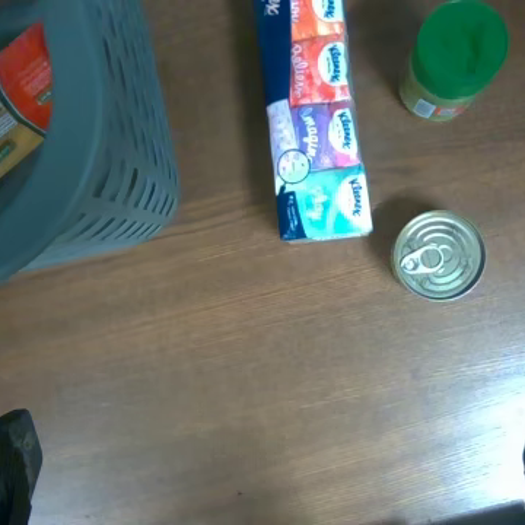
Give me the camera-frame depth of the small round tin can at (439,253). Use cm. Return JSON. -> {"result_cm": 39.5}
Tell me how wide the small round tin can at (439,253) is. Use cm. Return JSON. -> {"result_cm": 7.5}
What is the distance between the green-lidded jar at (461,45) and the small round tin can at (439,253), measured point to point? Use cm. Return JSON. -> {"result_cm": 15.9}
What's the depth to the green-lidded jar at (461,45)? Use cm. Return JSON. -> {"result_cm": 34.6}
